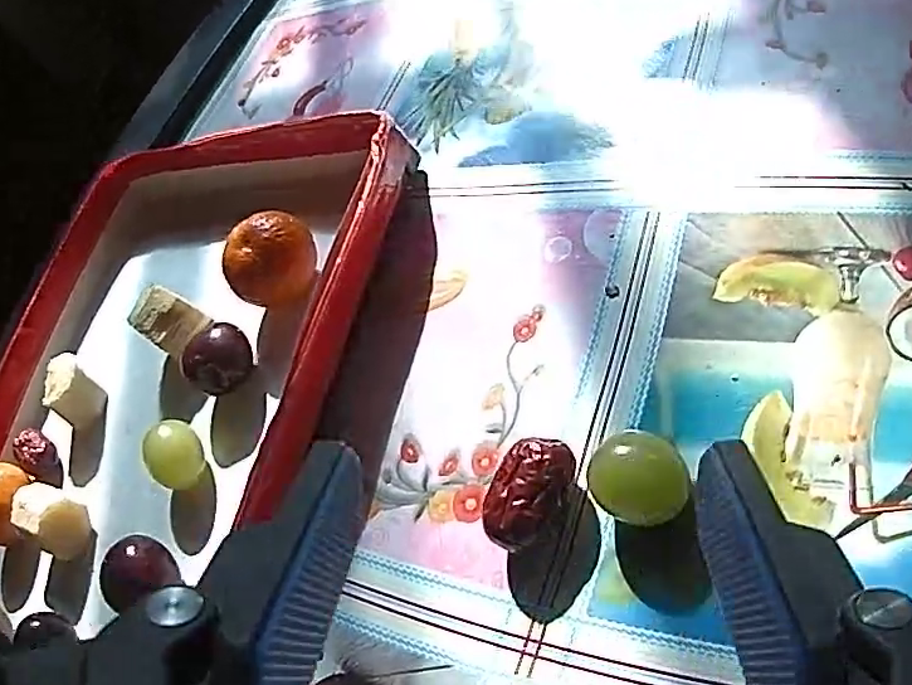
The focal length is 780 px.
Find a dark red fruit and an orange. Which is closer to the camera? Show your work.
Dark red fruit: pixel (139, 564), depth ~ 21.9 cm
Orange: pixel (271, 251), depth ~ 26.7 cm
Depths: 21.9 < 26.7
Answer: dark red fruit
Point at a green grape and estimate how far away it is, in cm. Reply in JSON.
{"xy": [634, 479], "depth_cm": 17.9}
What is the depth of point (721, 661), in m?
0.16
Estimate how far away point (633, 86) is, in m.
0.28
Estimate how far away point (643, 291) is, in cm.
23.1
